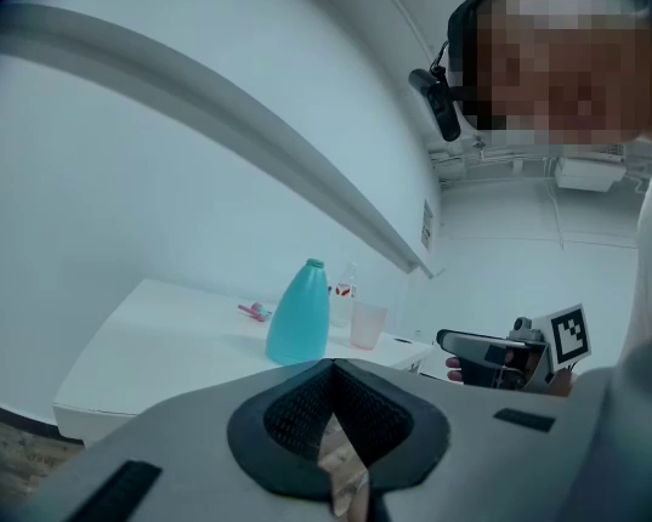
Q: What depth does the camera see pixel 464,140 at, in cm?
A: Around 186.9 centimeters.
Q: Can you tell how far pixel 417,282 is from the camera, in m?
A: Around 2.244 meters.
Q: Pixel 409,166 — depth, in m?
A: Around 1.687 meters.
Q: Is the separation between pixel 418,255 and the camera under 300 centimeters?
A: Yes.
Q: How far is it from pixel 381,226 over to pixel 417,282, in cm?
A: Around 125.5 centimeters.
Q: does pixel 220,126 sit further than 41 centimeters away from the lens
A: Yes.
